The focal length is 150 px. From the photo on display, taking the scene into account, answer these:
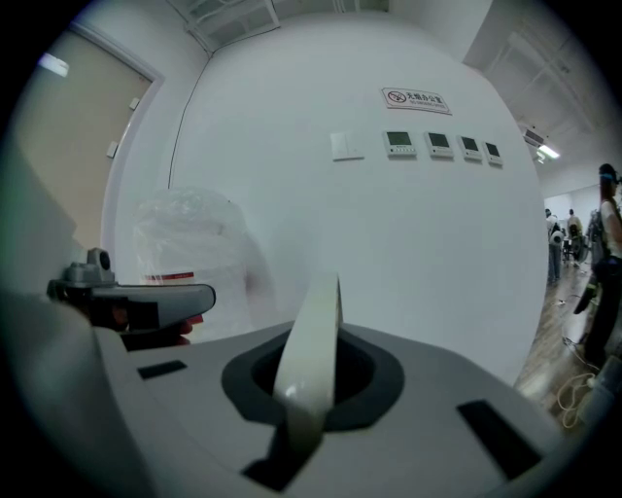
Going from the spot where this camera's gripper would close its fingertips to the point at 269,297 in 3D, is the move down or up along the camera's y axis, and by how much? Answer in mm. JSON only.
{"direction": "down", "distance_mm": 91}

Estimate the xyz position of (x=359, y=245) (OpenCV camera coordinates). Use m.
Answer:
(0.117, -0.007, 0.360)

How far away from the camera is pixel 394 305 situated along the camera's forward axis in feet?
1.118

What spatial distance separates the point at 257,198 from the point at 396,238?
407 millimetres

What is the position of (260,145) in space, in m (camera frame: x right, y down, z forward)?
(-0.174, -0.344, 0.415)

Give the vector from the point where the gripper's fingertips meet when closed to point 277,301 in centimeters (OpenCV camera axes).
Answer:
(-9.6, 10.0, 29.8)

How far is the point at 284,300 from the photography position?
40.1 centimetres

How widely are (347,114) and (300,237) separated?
41.8cm

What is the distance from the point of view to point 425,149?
0.313m

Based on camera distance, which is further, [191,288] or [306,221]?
[306,221]

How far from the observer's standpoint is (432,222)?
318mm

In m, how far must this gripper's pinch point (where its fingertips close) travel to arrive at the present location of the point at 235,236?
0.244

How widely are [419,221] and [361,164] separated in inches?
8.45

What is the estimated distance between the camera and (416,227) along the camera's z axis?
0.329 metres

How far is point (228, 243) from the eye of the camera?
0.876ft

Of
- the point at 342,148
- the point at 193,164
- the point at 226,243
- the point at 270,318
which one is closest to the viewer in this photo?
the point at 226,243

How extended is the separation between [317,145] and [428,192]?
33.7 cm

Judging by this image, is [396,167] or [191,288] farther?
[396,167]

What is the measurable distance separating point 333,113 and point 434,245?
495mm

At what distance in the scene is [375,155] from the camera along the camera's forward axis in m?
0.345

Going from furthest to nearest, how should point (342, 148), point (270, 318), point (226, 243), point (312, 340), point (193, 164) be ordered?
point (193, 164) > point (270, 318) > point (342, 148) > point (226, 243) > point (312, 340)

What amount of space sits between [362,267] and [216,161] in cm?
63.2

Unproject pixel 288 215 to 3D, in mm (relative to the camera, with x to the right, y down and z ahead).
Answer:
(-69, -91, 397)

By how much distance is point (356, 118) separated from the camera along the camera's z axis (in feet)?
1.156

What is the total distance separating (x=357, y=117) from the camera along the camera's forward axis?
13.85 inches

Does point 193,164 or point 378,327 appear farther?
point 193,164

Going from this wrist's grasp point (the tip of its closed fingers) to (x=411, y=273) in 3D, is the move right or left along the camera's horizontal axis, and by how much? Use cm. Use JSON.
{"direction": "right", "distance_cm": 26.0}
